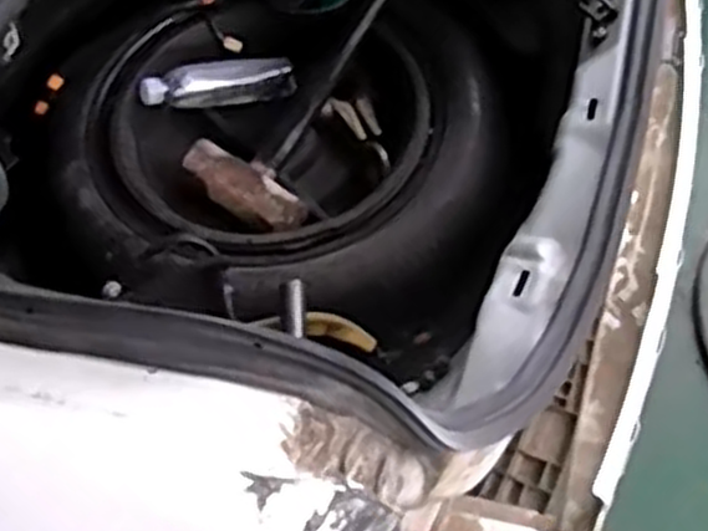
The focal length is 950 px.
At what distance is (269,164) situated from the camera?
115.2 centimetres

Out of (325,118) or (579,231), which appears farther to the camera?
(325,118)

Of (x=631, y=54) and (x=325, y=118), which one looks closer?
(x=631, y=54)

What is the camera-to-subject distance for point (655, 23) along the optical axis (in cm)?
93.1

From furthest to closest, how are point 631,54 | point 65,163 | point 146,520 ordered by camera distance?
point 65,163
point 631,54
point 146,520

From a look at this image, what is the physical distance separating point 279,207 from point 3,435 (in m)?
0.73

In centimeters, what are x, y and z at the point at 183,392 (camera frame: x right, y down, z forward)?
(-7.7, 5.7, 44.3)

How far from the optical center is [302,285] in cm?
100.3

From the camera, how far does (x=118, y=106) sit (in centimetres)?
118.4

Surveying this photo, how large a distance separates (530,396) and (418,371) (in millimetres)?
402

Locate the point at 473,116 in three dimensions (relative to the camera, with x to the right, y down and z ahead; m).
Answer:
(0.147, -0.183, 1.156)

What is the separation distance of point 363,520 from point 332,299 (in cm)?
63.4

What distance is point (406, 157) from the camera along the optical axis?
3.609 ft

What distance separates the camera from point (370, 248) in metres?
1.04

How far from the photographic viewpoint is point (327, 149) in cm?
120.9

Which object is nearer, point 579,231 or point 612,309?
point 579,231

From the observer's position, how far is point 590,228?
2.594ft

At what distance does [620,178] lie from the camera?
81.7cm

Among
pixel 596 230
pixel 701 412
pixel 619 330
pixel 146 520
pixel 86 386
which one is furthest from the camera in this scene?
pixel 701 412

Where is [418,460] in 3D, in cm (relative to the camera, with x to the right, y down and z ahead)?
(4.1, 12.1, 59.9)

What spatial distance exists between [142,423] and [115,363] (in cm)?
3.0

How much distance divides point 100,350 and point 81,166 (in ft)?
2.47

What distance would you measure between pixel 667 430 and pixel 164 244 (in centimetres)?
81.6
